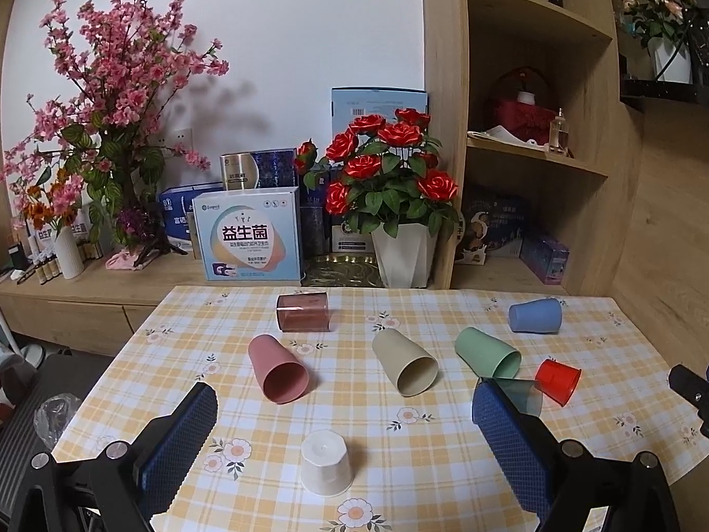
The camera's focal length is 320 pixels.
Side to side, the width of the beige cup at pixel (395,348) is about 6.3 cm.
For the pink cup at pixel (283,378) versus the white cup at pixel (326,467), the deeper object is the pink cup.
Taking depth into account, the pink cup at pixel (283,378) and the red cup at pixel (556,378) are 43.2 cm apart.
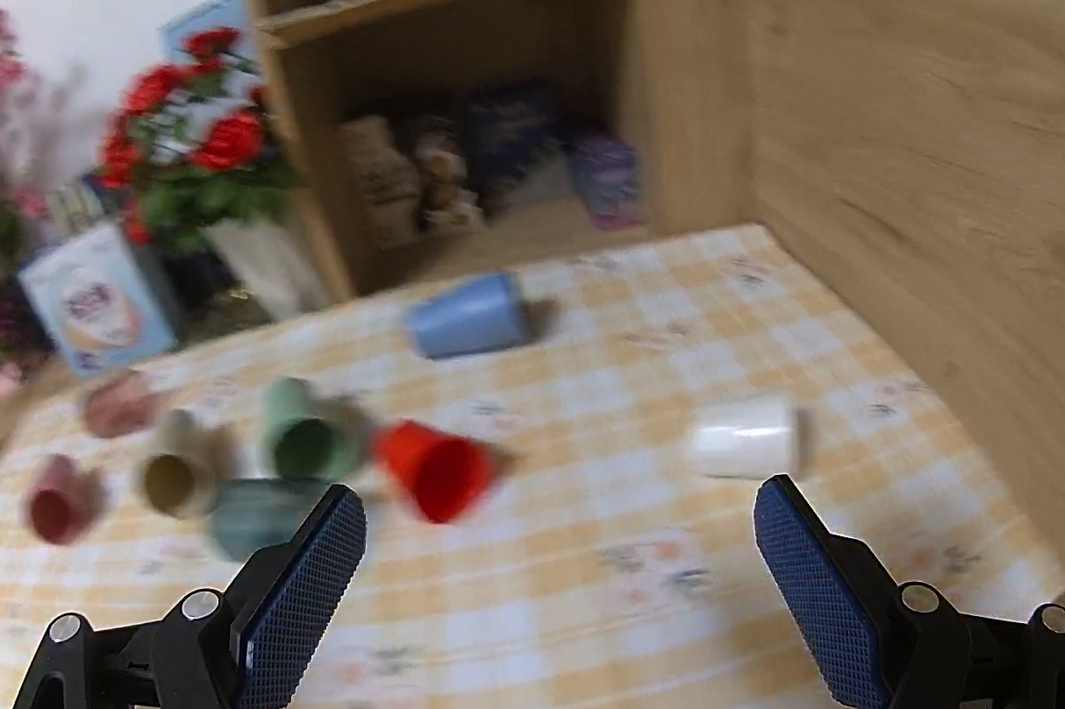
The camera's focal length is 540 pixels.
For the white cup at pixel (746,438) versus the green cup at pixel (312,438), the deeper object is the green cup.
Taking depth into account, the red cup at pixel (444,470) and the beige cup at pixel (176,481) are 28.1 cm apart.
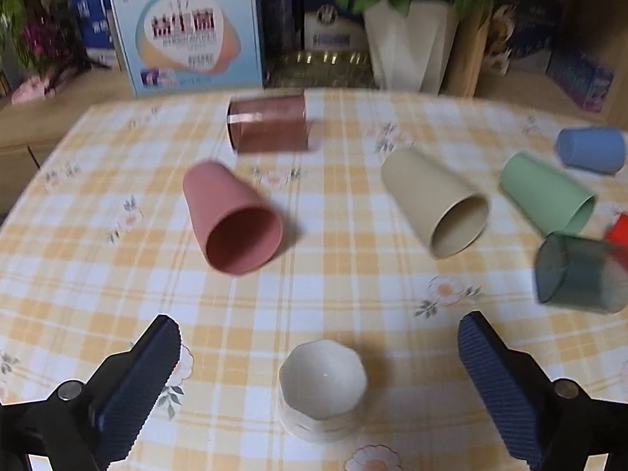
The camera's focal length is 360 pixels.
Taking depth into account, the beige cup at pixel (442,208) and the yellow checked cloth at pixel (95,251) are 34.2 cm apart.
